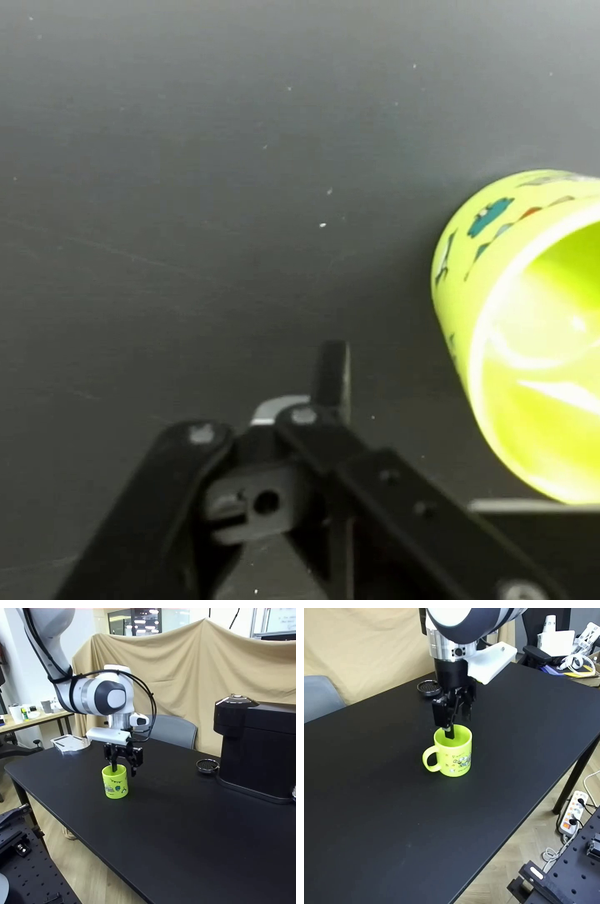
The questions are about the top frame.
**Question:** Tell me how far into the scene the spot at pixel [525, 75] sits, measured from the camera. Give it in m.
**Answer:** 0.22 meters

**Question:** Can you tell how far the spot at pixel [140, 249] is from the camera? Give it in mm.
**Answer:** 252 millimeters

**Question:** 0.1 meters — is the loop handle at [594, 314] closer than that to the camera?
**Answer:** no

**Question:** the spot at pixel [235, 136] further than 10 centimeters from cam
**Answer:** yes

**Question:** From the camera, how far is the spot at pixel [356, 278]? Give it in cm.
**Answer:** 25 centimeters

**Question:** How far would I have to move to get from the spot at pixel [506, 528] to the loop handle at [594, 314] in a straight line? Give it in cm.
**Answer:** 17 centimeters

